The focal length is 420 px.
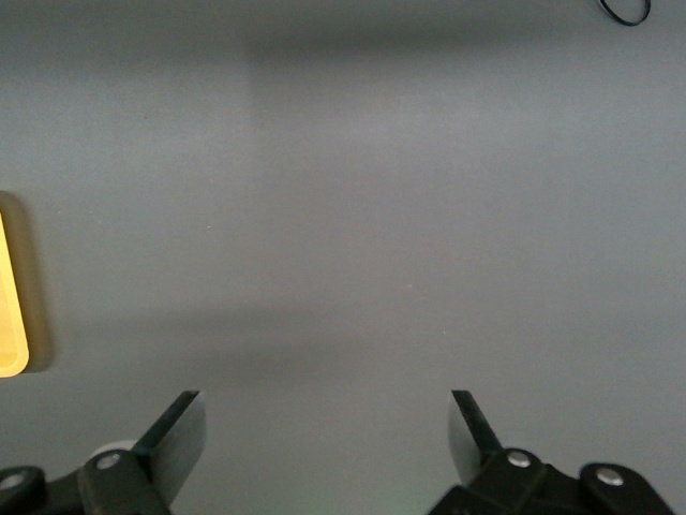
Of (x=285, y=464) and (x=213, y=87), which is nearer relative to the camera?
(x=213, y=87)

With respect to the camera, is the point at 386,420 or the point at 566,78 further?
the point at 386,420

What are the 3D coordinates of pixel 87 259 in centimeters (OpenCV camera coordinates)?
(-36.1, 0.0, 57.5)

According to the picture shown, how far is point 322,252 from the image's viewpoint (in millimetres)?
575

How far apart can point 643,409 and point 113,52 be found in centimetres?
90.0

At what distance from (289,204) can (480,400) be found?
15.77 inches

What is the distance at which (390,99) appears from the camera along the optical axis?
0.539m

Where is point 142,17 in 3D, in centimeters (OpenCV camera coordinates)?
(-25.8, -30.6, 52.0)

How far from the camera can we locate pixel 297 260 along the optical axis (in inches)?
22.70

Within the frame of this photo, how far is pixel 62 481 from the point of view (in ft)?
0.353

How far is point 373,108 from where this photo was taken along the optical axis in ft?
1.775

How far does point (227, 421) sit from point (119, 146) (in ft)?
1.372

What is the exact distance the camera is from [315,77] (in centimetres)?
53.4

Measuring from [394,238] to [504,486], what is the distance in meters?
0.485

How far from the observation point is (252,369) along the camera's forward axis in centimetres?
60.5

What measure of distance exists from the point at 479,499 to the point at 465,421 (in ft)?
0.139

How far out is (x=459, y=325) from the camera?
0.594 metres

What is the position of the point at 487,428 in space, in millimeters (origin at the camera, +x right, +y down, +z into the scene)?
(42, 50, 123)

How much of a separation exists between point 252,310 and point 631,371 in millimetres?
565

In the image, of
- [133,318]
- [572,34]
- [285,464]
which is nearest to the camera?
[572,34]

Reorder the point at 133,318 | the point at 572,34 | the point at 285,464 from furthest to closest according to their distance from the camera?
the point at 285,464 → the point at 133,318 → the point at 572,34

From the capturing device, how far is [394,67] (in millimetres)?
532
